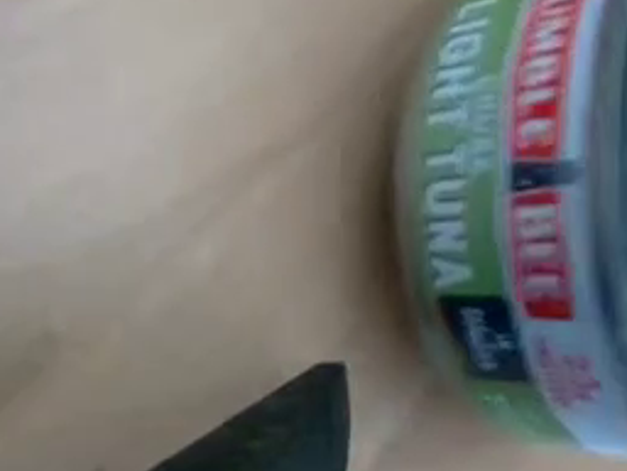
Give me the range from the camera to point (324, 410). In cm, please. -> Roughly 9.8 centimetres.
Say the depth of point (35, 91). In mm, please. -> Roughly 98 millimetres.
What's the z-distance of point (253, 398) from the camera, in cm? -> Roughly 11.6 centimetres.
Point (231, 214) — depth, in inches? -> Roughly 4.5 inches.
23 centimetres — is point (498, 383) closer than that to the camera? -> Yes.
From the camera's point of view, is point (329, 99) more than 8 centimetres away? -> Yes.
